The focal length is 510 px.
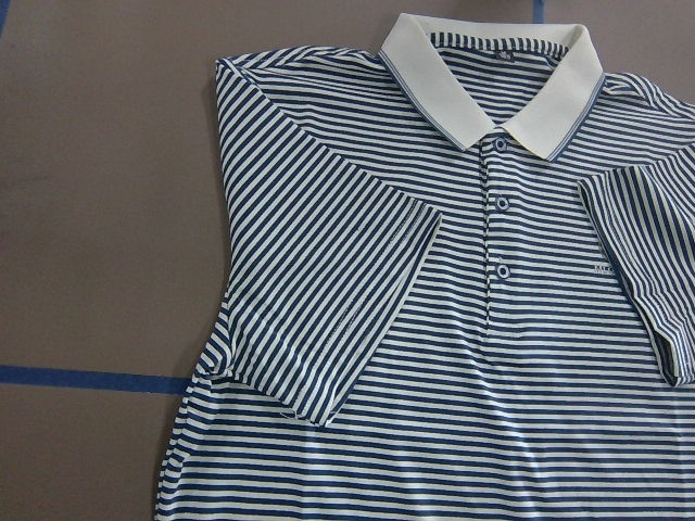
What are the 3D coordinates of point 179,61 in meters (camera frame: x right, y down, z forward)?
(-0.118, -0.142, 0.355)

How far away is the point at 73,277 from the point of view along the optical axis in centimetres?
30.9

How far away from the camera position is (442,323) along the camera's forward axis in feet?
1.125

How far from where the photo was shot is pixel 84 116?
0.332m

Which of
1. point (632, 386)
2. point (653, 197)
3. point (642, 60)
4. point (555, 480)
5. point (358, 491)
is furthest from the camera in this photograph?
point (642, 60)

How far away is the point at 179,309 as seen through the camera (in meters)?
0.318

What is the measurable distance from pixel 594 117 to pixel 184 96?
320mm

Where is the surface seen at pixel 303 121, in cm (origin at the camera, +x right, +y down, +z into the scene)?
(-3.2, -10.2, 36.0)

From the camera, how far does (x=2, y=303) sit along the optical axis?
297 millimetres

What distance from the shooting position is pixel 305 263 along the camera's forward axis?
33.4cm

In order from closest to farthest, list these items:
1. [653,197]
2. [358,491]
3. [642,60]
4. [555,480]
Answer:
1. [358,491]
2. [555,480]
3. [653,197]
4. [642,60]

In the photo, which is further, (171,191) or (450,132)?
(450,132)

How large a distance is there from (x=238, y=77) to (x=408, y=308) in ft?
0.650

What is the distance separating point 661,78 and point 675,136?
2.31 inches

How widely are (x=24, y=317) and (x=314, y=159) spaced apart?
206 mm

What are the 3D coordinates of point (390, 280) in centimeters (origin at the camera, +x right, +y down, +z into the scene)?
(2.9, 1.2, 34.3)

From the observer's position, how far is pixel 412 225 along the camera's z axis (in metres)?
0.353

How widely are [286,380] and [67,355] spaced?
0.129 m

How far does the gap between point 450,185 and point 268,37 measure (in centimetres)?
17.4

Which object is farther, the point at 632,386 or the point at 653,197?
the point at 653,197

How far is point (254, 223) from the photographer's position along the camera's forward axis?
33.4 cm

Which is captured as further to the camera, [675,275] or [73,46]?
[675,275]

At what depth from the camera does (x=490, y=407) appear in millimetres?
335
